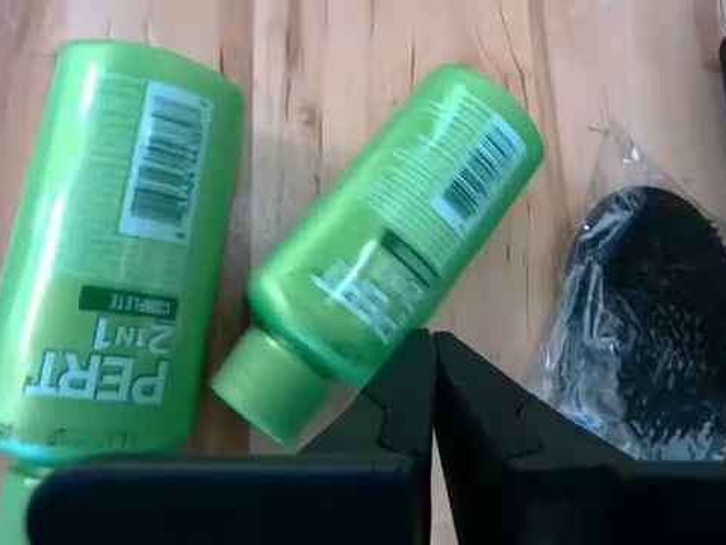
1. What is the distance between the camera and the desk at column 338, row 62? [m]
I'd estimate 0.14 m.
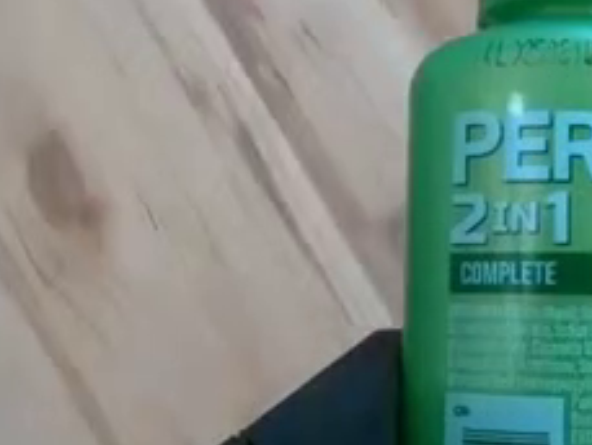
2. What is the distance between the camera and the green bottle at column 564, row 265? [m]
I'd estimate 0.08 m.
